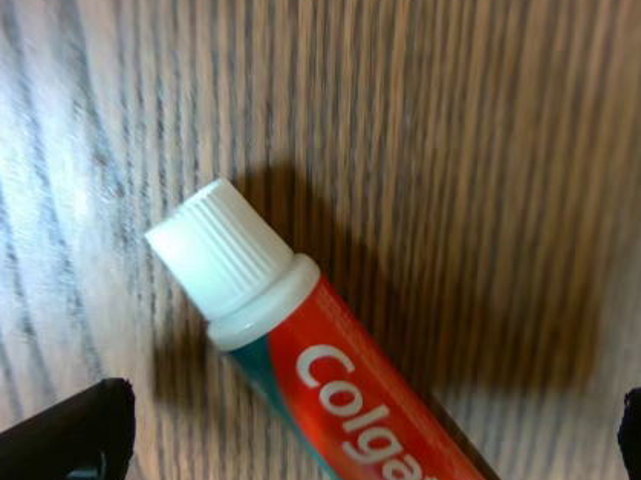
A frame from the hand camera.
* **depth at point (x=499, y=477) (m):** 0.111
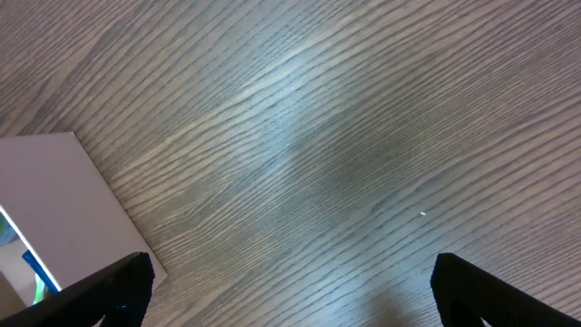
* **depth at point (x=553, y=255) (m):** 0.278
